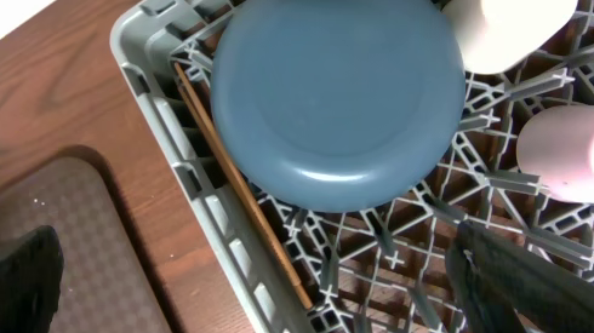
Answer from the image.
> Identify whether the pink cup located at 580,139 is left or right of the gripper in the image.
Right.
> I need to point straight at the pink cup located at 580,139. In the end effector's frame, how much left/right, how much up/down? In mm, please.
212 mm to the right and 47 mm down.
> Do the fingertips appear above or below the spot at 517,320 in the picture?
Above.
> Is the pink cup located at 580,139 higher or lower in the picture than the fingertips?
Higher.
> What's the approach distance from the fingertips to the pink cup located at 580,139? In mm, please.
151 mm.
